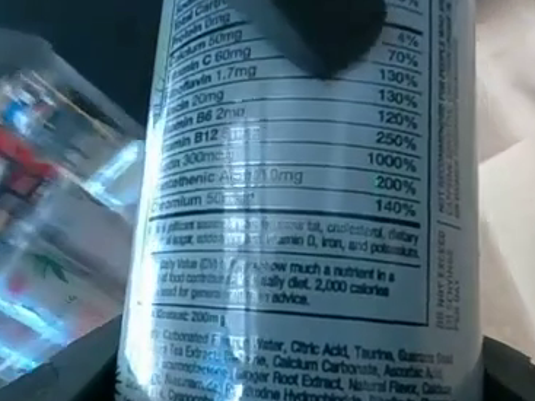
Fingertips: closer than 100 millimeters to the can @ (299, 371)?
Yes

